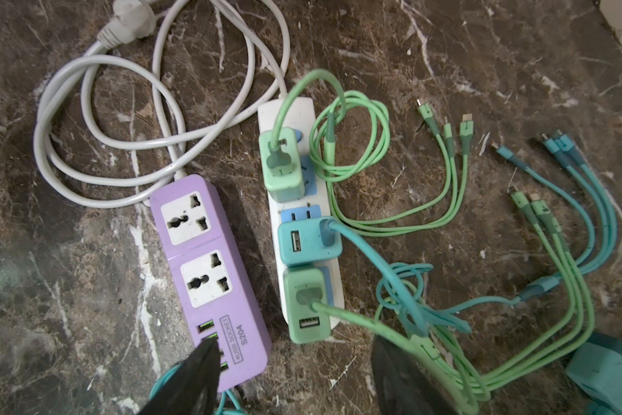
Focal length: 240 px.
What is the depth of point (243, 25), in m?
0.243
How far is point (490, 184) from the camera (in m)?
0.238
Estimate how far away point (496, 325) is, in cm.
21.9
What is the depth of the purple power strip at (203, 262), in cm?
17.9
